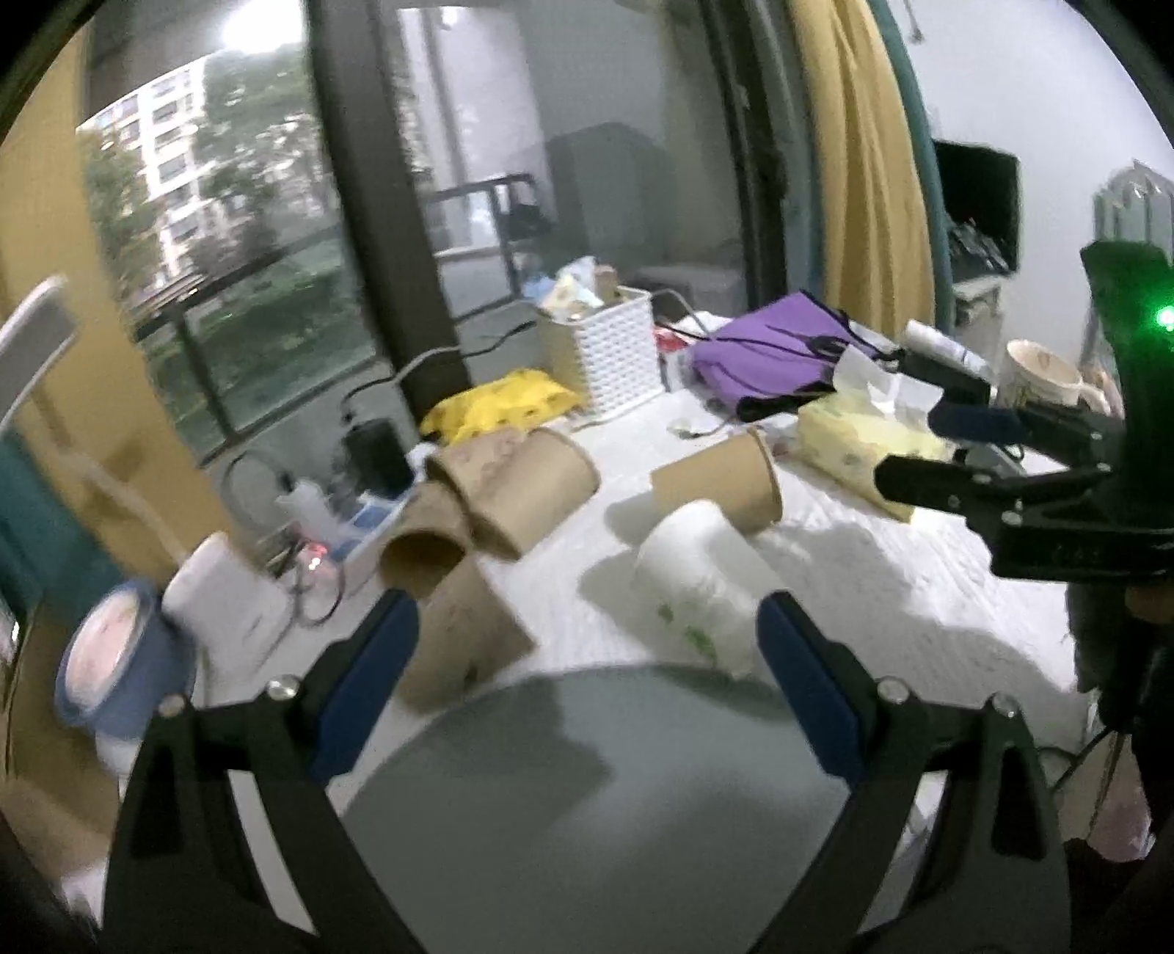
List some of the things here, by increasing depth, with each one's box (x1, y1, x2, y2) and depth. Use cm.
1. white paper cup: [634, 500, 784, 678]; 21.4 cm
2. brown paper cup: [396, 556, 533, 711]; 21.8 cm
3. brown paper cup: [651, 429, 783, 534]; 27.5 cm
4. yellow tissue pack: [798, 393, 952, 522]; 29.6 cm
5. brown paper cup: [380, 481, 473, 600]; 32.1 cm
6. brown paper cup: [473, 429, 600, 558]; 32.3 cm
7. brown paper cup: [426, 428, 526, 508]; 34.1 cm
8. yellow tissue pack: [420, 369, 580, 445]; 42.5 cm
9. white woven basket: [539, 287, 664, 422]; 43.5 cm
10. purple bag: [693, 292, 882, 421]; 44.1 cm

